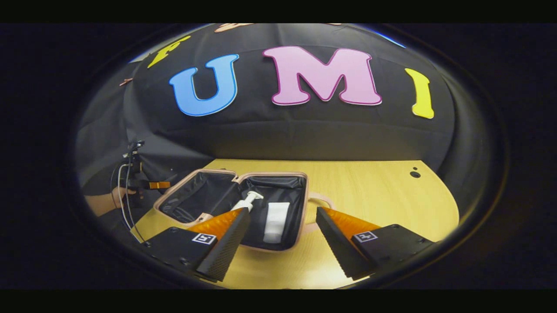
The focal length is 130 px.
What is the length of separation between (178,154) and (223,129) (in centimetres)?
29.2

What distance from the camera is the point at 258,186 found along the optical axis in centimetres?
43.8

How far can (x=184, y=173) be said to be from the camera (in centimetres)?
61.0

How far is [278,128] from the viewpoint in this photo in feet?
1.615

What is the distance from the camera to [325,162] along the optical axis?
0.544 meters

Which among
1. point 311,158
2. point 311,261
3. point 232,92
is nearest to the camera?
point 311,261

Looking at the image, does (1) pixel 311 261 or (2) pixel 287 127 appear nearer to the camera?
(1) pixel 311 261

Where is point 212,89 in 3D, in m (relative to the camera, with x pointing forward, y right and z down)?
(0.383, -0.272, -0.357)

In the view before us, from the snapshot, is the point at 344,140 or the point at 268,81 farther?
the point at 344,140

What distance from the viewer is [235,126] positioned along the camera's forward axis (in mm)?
507

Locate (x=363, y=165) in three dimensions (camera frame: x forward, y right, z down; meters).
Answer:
(0.481, 0.364, -0.006)

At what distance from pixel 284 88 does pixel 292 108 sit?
0.298 ft

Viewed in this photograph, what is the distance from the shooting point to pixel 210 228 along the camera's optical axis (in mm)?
90

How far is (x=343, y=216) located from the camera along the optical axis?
0.112m

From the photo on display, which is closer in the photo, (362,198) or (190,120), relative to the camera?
(362,198)

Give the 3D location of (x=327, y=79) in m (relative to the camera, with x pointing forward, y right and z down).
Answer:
(0.307, 0.157, -0.323)

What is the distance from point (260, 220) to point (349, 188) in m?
0.301

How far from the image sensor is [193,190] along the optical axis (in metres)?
0.374

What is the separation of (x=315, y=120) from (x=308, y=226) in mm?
393

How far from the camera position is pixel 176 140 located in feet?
1.532

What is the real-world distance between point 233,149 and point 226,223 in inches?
21.70

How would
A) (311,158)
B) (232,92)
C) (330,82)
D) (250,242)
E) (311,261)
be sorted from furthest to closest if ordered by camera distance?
1. (311,158)
2. (232,92)
3. (330,82)
4. (250,242)
5. (311,261)

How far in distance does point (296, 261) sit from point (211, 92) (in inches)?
26.89
